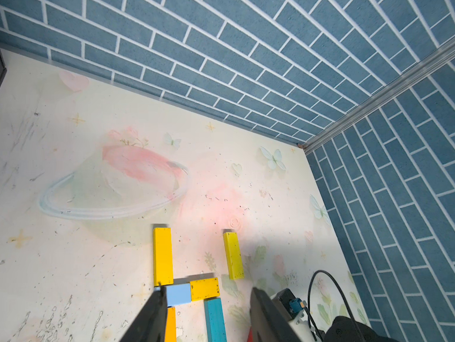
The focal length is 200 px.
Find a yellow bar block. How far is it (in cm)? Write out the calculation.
Location: (205, 289)
Endpoints: (190, 291), (218, 287)
Apparent size = √((218 − 190)² + (291 − 287)²) = 28 px
Physical size ≈ 5.4 cm
Depth = focal length × physical size / apparent size = 200 × 5.4 / 28 = 38.6 cm
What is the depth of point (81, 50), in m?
0.418
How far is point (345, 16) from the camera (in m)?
0.423
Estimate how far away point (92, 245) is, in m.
0.310
